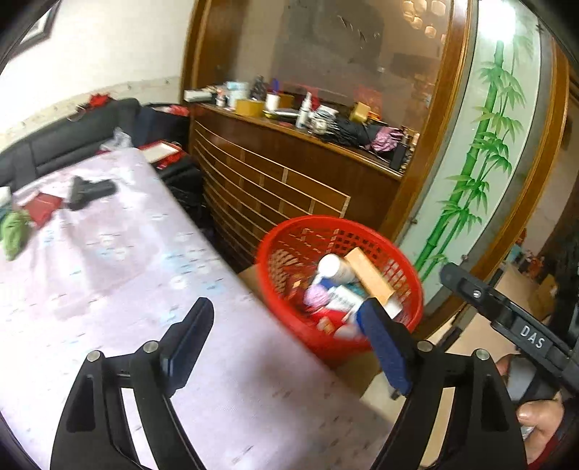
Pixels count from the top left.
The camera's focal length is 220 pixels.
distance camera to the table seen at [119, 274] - 8.5 inches.
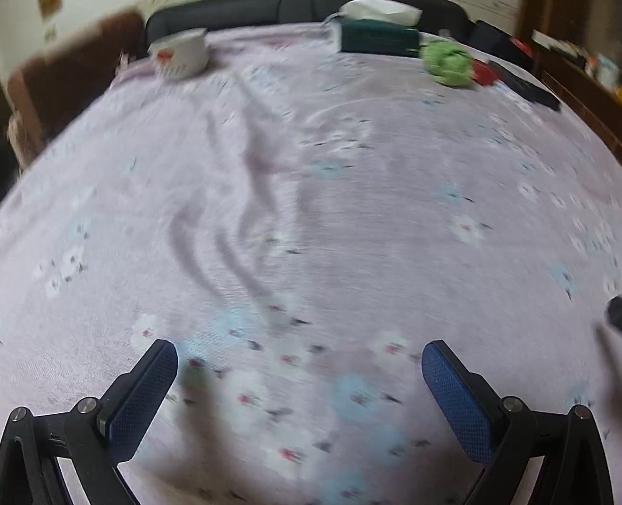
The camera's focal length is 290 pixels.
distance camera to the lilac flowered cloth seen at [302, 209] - 6.6 inches.
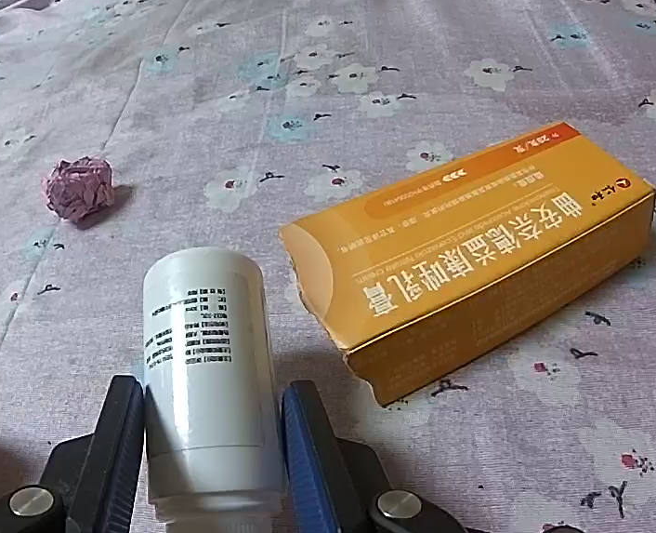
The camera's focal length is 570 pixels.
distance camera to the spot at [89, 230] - 8.7 inches.
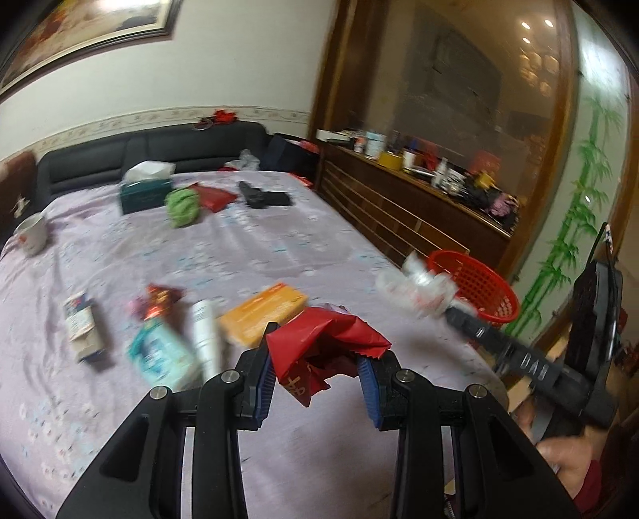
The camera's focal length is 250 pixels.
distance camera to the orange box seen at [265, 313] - 10.4 inches.
